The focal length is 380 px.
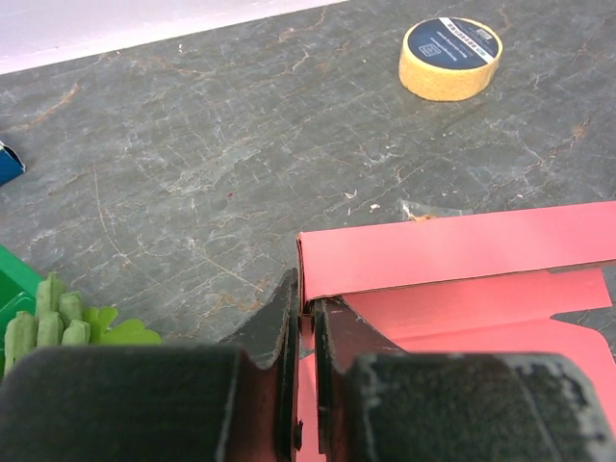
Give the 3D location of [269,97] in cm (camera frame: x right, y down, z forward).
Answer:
(-4.9, -15.0, 42.0)

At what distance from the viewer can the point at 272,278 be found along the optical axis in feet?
0.981

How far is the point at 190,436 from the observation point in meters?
0.031

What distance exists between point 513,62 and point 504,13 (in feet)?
0.362

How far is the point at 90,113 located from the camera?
0.418 metres

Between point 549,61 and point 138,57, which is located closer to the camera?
point 549,61

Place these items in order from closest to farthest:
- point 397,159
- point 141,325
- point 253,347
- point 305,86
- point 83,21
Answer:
point 253,347 < point 141,325 < point 397,159 < point 305,86 < point 83,21

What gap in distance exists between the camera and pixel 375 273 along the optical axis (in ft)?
0.358

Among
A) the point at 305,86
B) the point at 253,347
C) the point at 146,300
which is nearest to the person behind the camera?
the point at 253,347

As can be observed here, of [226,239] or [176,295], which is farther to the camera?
[226,239]

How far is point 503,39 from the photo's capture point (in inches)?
18.40

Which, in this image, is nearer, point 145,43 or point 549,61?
point 549,61

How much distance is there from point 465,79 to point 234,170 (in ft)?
0.826

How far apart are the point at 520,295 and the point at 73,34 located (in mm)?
577

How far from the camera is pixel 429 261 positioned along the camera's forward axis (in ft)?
0.361

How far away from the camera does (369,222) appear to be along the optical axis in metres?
0.324

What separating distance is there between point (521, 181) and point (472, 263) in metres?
0.280

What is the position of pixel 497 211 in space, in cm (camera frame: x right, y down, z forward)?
(15.9, -1.8, 32.6)

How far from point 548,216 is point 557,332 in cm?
9.1

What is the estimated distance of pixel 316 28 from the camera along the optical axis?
495 millimetres

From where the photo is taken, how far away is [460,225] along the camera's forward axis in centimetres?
11.7

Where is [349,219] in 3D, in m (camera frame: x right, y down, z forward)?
(0.031, -0.010, 0.327)

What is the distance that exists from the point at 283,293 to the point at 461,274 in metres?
0.053
